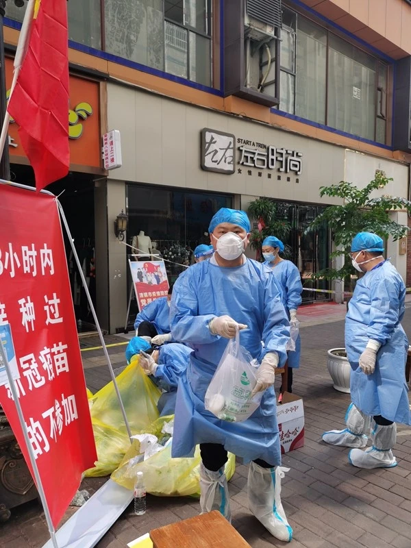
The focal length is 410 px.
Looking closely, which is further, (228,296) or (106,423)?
(106,423)

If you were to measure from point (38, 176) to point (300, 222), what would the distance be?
1111 centimetres

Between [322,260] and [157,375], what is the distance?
10.4m

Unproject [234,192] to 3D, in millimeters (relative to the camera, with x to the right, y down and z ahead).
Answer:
(730, -2036, 10344)

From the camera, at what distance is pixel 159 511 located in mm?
2738

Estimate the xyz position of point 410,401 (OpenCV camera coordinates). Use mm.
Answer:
(2314, 1441, 4652)

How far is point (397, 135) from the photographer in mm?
15633

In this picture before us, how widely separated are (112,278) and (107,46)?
181 inches

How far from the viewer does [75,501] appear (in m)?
2.84

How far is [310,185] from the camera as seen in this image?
12328 mm

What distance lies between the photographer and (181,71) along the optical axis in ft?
31.0

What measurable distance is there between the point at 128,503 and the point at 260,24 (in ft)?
35.7

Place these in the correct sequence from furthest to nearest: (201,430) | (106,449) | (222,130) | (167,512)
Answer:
(222,130) → (106,449) → (167,512) → (201,430)

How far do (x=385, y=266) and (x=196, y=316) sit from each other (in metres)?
1.87

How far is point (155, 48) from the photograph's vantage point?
894 centimetres

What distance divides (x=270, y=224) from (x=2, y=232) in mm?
8859

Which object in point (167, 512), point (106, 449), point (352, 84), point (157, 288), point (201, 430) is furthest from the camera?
point (352, 84)

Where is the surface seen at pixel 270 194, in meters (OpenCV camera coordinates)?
(1.78, -2.17, 11.23)

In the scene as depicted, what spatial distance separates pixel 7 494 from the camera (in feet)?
8.50

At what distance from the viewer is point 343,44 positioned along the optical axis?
44.3 ft

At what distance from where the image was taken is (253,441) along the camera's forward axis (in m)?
2.29

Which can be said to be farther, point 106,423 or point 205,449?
point 106,423

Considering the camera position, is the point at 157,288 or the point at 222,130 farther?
the point at 222,130
